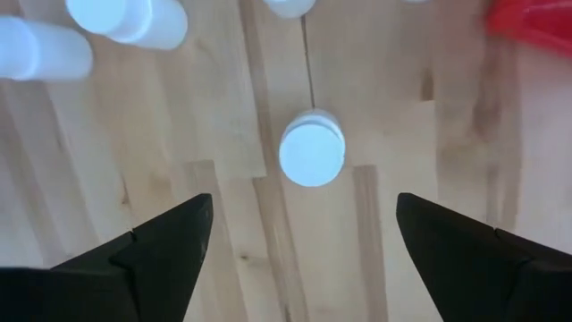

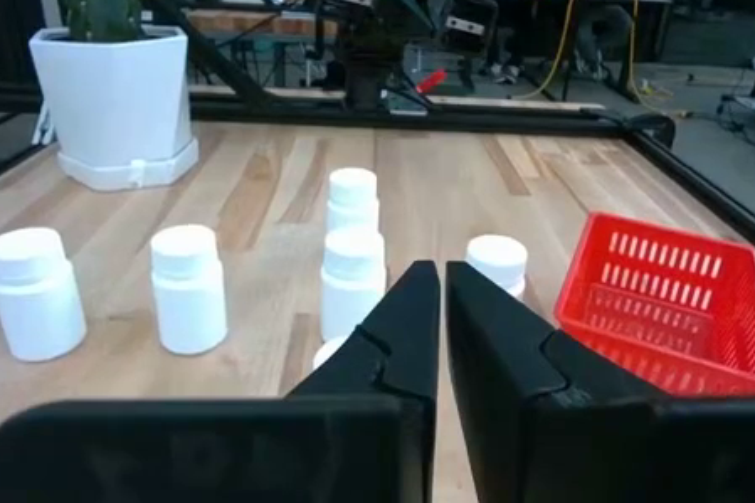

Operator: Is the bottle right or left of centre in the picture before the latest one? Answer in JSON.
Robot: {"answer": "left"}
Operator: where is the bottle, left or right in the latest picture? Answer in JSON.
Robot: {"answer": "left"}
